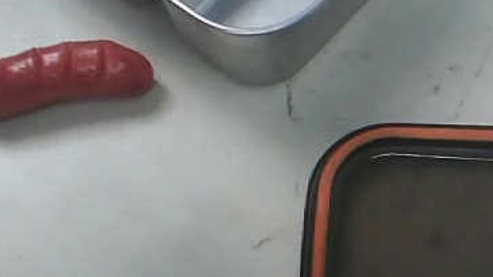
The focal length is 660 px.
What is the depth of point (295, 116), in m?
0.336
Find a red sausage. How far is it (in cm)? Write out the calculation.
Position in the image: (65, 72)
Opposite edges: (48, 47), (58, 101)
Size in pixels = sqrt((58 - 48)^2 + (101 - 47)^2) = 55 px
Actual size ≈ 2.6 cm
Depth = focal length * actual size / size in pixels = 660 * 2.6 / 55 = 31.2 cm
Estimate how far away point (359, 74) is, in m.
0.341
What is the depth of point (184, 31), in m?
0.325
